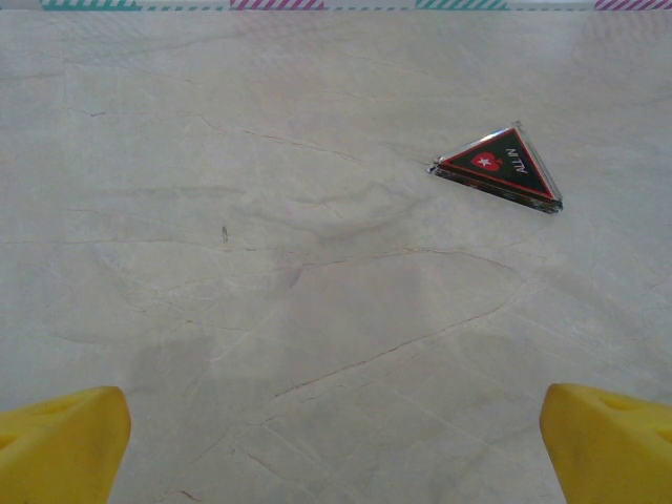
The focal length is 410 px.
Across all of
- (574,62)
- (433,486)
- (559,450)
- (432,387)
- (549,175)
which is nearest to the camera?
(559,450)

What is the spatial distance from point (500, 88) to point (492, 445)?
0.791ft

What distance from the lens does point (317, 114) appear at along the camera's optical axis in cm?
26.1

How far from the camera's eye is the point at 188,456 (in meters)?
0.136

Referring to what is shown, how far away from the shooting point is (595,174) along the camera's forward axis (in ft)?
0.752

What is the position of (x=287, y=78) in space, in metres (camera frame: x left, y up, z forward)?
(0.030, 0.123, 0.289)

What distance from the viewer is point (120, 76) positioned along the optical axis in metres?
0.288

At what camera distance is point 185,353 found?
0.519ft

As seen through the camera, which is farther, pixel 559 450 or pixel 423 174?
pixel 423 174

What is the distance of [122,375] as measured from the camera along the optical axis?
15.2 centimetres

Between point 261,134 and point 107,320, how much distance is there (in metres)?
0.136

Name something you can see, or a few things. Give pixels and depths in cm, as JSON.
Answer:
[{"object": "triangle", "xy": [502, 168], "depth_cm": 22.0}]

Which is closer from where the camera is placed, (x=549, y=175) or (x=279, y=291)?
(x=279, y=291)

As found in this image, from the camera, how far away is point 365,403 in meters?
0.147

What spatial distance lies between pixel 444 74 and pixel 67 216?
10.19 inches

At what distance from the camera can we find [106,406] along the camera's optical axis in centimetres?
8.7

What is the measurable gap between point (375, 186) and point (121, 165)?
14.0 cm

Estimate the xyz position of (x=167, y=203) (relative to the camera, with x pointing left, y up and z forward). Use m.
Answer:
(0.083, 0.026, 0.209)
